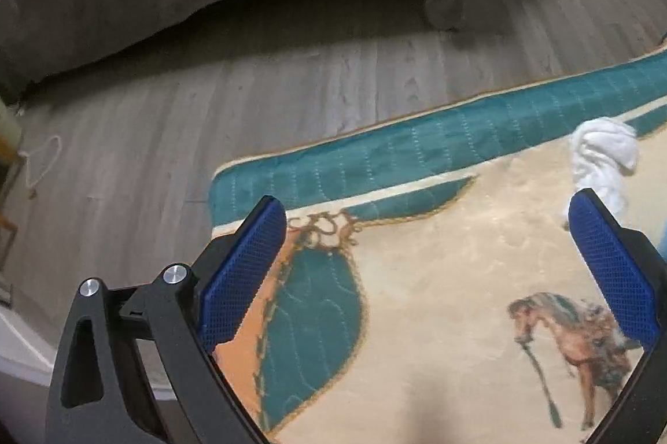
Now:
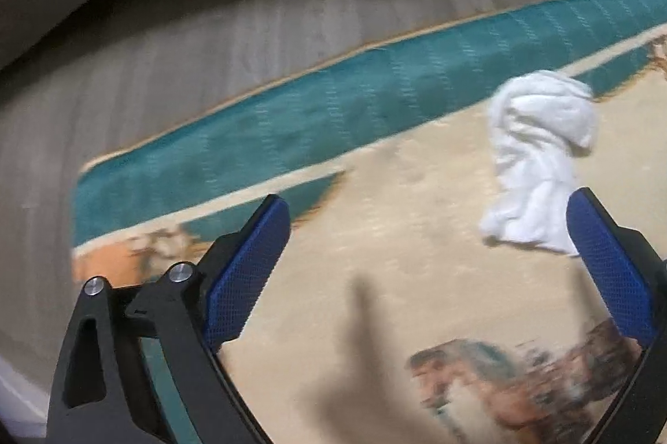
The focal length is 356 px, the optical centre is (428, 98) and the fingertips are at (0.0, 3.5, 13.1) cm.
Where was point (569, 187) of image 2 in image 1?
[619, 193]
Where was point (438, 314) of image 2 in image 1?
[530, 274]
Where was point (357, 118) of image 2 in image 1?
[483, 142]
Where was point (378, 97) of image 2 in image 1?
[497, 129]
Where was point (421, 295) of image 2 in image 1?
[519, 261]
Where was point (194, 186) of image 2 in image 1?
[356, 182]
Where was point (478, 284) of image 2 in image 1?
[558, 255]
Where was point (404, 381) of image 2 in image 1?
[504, 322]
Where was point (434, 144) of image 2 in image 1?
[533, 162]
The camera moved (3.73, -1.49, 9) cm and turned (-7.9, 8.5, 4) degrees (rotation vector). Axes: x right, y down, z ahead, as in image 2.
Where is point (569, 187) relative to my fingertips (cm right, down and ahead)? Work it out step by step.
Match in image 1: (619, 193)
Lens distortion: too large to triangulate
Depth by eye ~ 15.9 cm
Right of the camera ~ 6.8 cm
Down from the camera ~ 4.3 cm
Offset = (right, down, depth) - fingertips = (6.8, 4.3, 15.9) - (0.0, 3.5, 13.1) = (6.8, 0.8, 2.8) cm
If I closed now, would that point be between the fingertips? no
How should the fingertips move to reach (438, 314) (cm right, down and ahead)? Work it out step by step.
Match in image 1: (530, 274)
Lens distortion: large, but it has little effect on this depth
Corrected for the turn = (530, 274) rotated by (7.9, -8.5, -4) degrees = (480, 207)
Disparity in y = 207 - 314 = -107 px
Pixels from centre = 207 - 98 = 109 px
Depth = (focal length * move down - pixels from centre * move ahead) / disparity = (356 * (-1.49) - 109 * 9) / (-107) = (-530.44 - 981) / (-107) = -1511.44 / (-107) = 14.1 cm
Right of the camera ~ 0.4 cm
Down from the camera ~ 9.9 cm
Offset = (right, down, depth) - fingertips = (0.4, 9.9, 14.1) - (0.0, 3.5, 13.1) = (0.4, 6.4, 1.0) cm
If I closed now, would that point be between the fingertips? no
